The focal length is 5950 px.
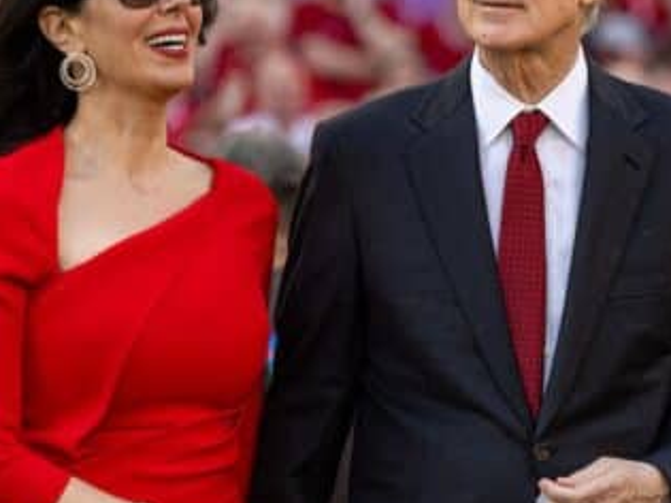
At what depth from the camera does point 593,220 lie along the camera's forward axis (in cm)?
1042

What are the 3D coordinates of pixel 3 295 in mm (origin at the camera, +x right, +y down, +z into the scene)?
(-548, 72, 9816)

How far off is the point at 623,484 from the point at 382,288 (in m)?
0.66

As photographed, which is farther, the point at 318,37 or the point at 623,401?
the point at 318,37

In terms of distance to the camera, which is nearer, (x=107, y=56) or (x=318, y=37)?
(x=107, y=56)

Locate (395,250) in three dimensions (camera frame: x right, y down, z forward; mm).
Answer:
(105, -2, 10484)

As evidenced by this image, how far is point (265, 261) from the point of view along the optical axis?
34.6 ft

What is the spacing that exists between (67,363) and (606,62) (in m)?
20.4

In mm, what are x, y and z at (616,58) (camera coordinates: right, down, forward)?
(1443, -989, 30503)

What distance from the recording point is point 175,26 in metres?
10.5

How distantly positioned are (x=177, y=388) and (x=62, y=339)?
24 centimetres

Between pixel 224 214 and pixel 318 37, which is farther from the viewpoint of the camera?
pixel 318 37

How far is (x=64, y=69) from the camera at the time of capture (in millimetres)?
10602

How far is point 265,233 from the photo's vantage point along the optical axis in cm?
1057

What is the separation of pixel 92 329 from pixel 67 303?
7cm

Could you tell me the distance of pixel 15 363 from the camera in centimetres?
984

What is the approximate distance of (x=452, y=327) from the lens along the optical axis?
10336 millimetres

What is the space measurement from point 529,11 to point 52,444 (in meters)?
1.21

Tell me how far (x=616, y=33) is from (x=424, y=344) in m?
21.4

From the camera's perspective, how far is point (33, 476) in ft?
32.0

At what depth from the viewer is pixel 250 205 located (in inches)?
416
